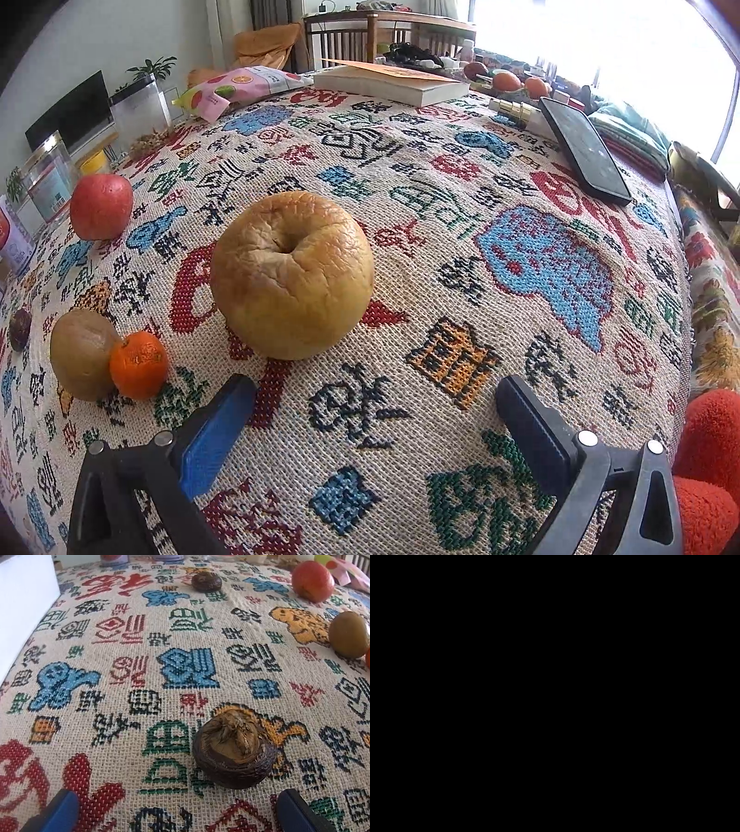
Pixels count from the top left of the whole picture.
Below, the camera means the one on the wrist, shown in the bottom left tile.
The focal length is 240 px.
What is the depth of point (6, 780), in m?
0.118
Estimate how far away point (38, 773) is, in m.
0.122
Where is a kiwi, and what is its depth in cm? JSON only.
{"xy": [349, 635], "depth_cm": 17.2}
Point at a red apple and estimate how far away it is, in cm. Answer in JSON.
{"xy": [312, 581], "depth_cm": 24.9}
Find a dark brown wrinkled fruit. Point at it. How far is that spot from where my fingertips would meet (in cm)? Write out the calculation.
Where the fingertips would meet: at (175, 785), depth ≈ 13.1 cm
Dark brown wrinkled fruit: at (234, 752), depth ≈ 10.2 cm
Ahead = object depth - fingertip depth = 10.2 - 13.1 = -2.9 cm
Right of the fingertips ≈ 2.6 cm
Down from the fingertips ≈ -2.2 cm
Distance = √(ahead² + right² + down²) = √((-2.9)² + 2.6² + (-2.2)²) = 4.5 cm
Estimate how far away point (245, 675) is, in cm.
17.1
